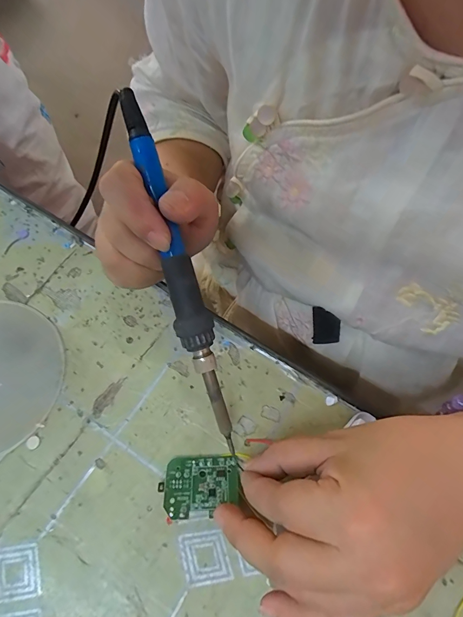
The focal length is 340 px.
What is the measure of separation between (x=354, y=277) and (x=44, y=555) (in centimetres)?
25.8

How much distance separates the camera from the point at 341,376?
32.2 centimetres

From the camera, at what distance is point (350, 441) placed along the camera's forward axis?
0.166 meters

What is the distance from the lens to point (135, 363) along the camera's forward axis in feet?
0.759

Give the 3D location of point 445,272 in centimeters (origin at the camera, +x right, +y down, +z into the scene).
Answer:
(12.9, -2.2, 20.3)

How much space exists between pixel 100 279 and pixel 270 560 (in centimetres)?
20.7

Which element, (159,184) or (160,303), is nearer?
(159,184)

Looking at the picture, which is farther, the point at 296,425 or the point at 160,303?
the point at 160,303

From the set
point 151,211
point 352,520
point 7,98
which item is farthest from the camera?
point 7,98

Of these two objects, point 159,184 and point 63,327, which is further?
point 63,327

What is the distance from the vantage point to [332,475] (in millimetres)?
150

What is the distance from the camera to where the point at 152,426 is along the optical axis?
217 millimetres

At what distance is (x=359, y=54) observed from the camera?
164 mm

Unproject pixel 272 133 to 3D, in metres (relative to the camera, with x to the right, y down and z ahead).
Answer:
(0.025, -0.105, 0.202)

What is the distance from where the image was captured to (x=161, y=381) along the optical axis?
0.228 m

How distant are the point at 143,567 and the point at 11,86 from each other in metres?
0.837

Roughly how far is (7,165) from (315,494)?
81.5 centimetres

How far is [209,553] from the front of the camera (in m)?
0.190

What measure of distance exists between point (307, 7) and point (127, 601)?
1.030 feet

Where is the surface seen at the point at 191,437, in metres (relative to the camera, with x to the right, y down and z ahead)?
(-0.025, 0.082, 0.215)

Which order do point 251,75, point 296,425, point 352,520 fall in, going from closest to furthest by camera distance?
1. point 352,520
2. point 251,75
3. point 296,425

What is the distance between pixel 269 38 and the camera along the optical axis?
0.177 metres

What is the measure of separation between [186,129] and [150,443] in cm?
26.1
